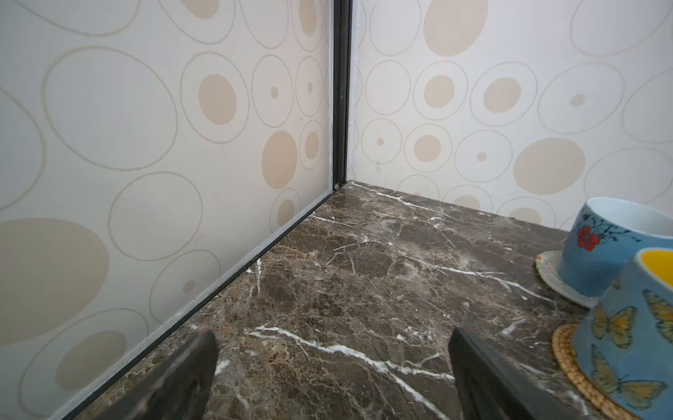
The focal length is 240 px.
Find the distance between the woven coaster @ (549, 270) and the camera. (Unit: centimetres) ~34.7 cm
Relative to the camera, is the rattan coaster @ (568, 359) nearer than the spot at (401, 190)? Yes
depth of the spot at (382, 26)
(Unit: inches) ~19.3 in
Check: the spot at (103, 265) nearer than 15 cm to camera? No
